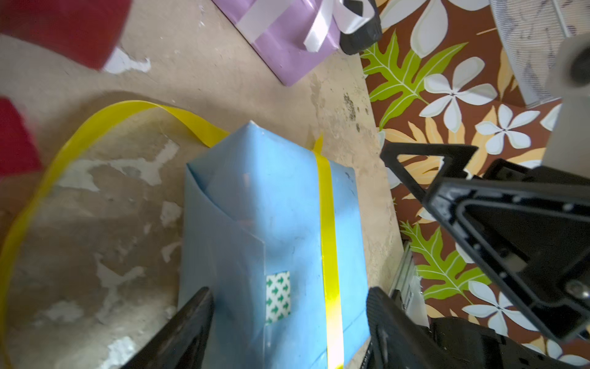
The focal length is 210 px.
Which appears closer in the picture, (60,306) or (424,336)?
(424,336)

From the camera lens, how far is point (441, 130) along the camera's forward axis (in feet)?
1.73

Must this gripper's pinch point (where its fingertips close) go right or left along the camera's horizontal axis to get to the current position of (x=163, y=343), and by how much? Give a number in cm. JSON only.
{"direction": "left", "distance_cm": 4.0}

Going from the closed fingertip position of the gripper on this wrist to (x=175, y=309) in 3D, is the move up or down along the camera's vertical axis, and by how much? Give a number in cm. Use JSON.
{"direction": "down", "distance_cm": 2.6}

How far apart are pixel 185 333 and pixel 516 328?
78.4 centimetres

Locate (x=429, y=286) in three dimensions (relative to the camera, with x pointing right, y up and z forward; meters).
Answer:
(0.402, -0.288, 0.610)

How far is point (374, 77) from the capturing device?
59.9cm

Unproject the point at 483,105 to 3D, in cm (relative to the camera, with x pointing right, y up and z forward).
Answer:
(43.4, 16.6, 47.1)

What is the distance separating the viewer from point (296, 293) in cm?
10.3

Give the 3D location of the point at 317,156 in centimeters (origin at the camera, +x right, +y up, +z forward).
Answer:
(1.7, 1.7, 14.6)

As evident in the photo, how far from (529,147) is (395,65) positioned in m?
0.34

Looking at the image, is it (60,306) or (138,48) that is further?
(138,48)

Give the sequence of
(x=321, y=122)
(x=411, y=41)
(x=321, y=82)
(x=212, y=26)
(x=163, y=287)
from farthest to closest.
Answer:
(x=411, y=41)
(x=321, y=82)
(x=321, y=122)
(x=212, y=26)
(x=163, y=287)

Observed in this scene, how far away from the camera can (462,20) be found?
467 mm

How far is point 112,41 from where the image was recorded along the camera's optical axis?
110 millimetres

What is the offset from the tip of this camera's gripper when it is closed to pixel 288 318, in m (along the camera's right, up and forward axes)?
(-0.003, -0.008, 0.001)

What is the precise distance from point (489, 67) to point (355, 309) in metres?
0.59

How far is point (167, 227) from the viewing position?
0.14 meters

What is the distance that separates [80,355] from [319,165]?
15.8 centimetres

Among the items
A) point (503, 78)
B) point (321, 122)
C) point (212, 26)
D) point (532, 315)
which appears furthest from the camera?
point (503, 78)

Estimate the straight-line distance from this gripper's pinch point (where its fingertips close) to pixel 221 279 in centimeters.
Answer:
3.7

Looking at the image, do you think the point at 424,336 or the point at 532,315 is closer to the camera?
the point at 424,336

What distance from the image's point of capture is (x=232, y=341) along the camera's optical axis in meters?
0.09

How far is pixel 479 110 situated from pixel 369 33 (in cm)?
31.1

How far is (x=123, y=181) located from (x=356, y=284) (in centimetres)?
16.4

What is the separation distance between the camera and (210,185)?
12.1 centimetres

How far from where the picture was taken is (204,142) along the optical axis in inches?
6.61
